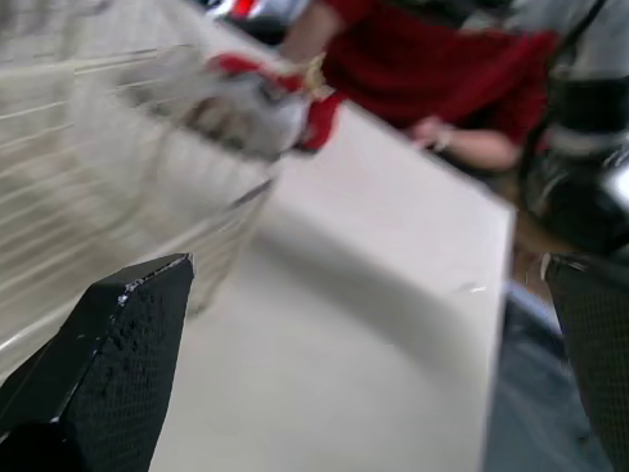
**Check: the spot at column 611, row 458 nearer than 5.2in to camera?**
yes

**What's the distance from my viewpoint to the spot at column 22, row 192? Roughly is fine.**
12in

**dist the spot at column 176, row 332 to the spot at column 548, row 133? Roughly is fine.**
12in

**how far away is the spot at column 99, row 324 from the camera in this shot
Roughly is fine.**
3in

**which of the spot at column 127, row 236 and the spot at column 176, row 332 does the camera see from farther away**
the spot at column 127, row 236

